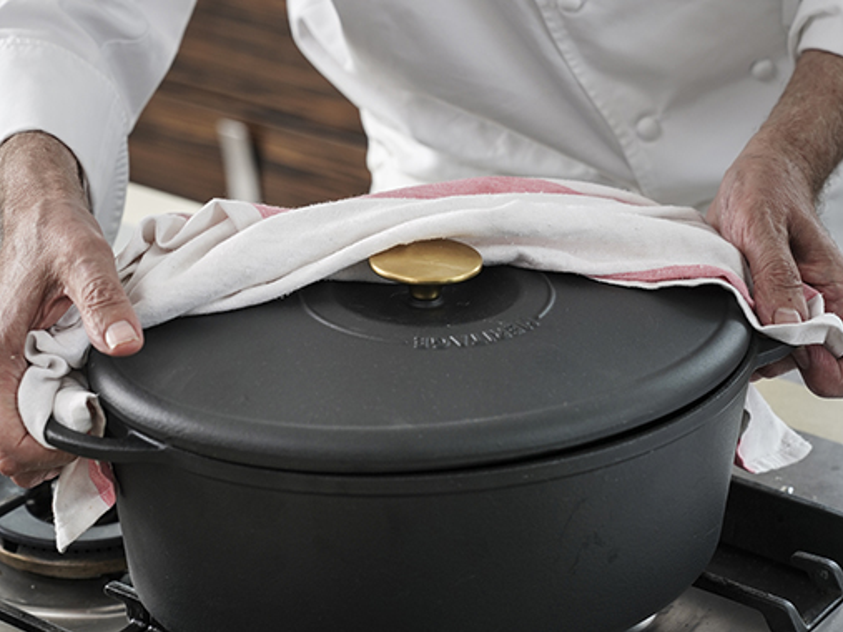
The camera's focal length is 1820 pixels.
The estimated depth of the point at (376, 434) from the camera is 83.3 cm.
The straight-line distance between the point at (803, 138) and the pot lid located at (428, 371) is 40.7 cm.
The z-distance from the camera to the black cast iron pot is 83.2 cm.
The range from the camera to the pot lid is 87.2 cm.
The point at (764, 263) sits 102.9 cm from the camera.
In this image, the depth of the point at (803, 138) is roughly 116.2 cm.
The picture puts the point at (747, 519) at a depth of 111.4 cm.
